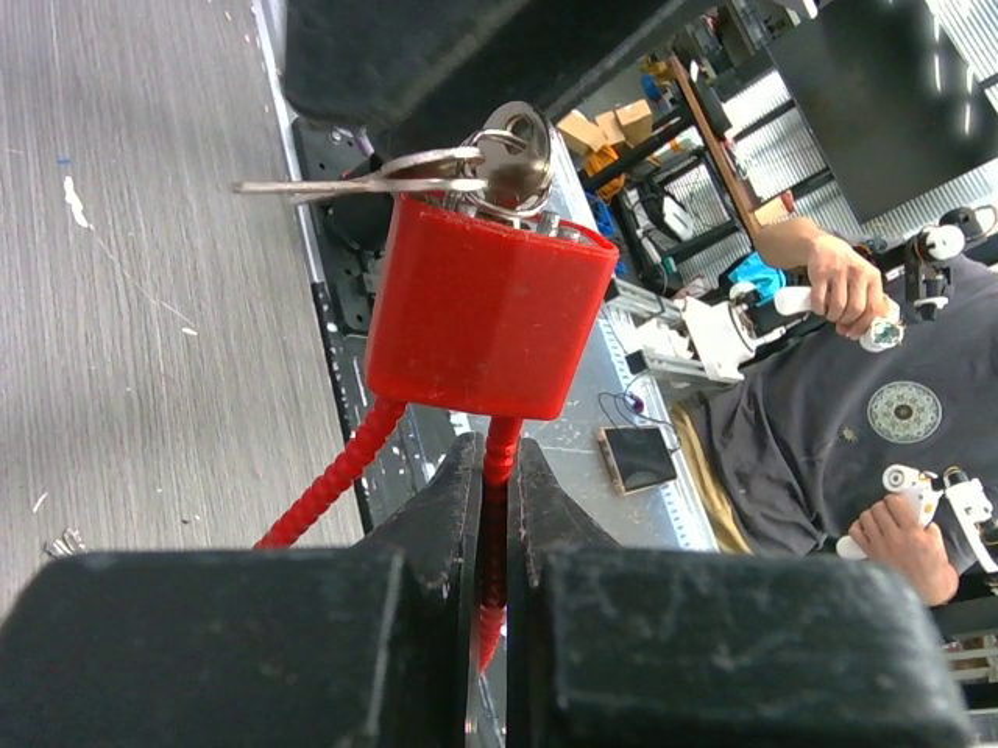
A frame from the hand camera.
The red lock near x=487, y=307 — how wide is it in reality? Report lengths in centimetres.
around 3 cm
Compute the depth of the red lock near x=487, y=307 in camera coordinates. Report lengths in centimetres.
around 9 cm
